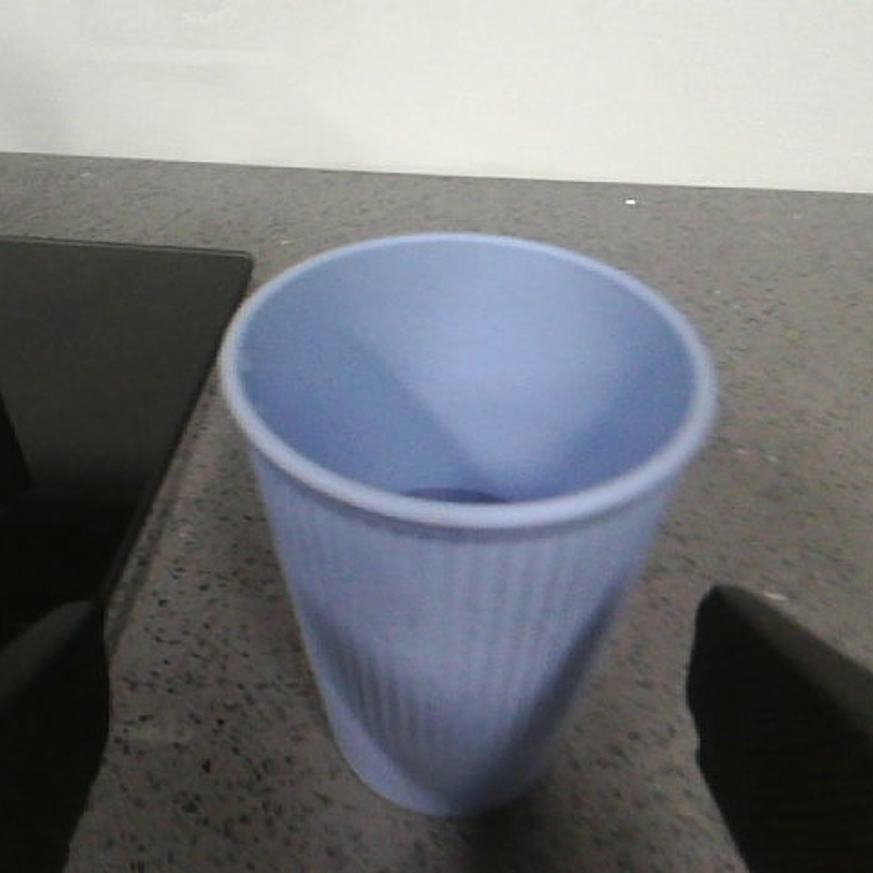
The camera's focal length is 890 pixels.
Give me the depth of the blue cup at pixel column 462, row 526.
0.126 metres
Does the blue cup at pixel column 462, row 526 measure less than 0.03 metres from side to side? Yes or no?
no
